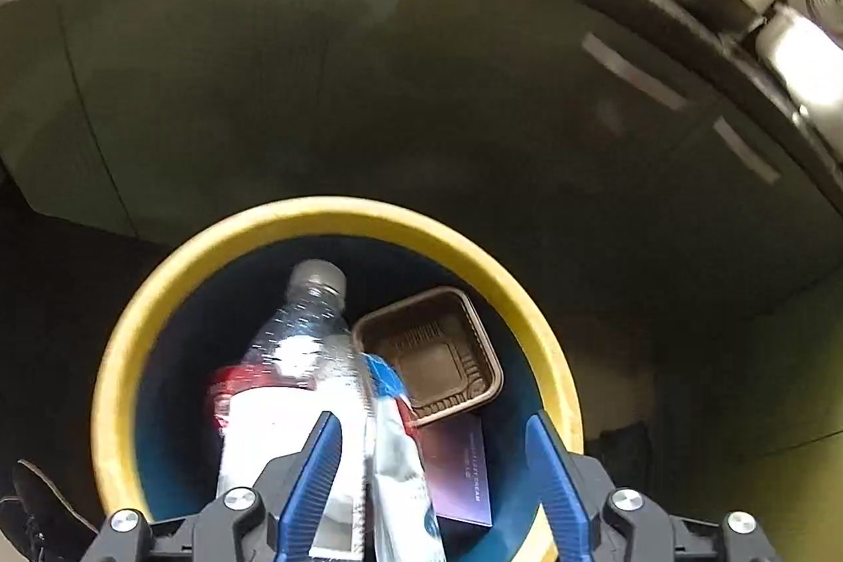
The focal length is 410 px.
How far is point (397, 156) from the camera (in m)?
0.484
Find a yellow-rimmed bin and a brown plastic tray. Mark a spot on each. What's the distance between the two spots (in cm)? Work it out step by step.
Yellow-rimmed bin: at (125, 351), depth ≈ 14.0 cm
Brown plastic tray: at (430, 351), depth ≈ 22.2 cm
Difference in the image plane ≈ 13.2 cm
Depth difference = 22.2 - 14.0 = 8.2 cm
Straight-line distance = √(difference in the image plane² + depth difference²) = √(13.2² + 8.2²) = 15.5 cm
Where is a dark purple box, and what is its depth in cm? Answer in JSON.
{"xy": [463, 470], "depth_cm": 21.8}
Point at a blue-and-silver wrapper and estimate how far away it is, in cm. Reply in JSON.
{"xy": [407, 484], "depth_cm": 17.1}
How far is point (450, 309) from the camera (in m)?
0.228
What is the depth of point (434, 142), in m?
0.457
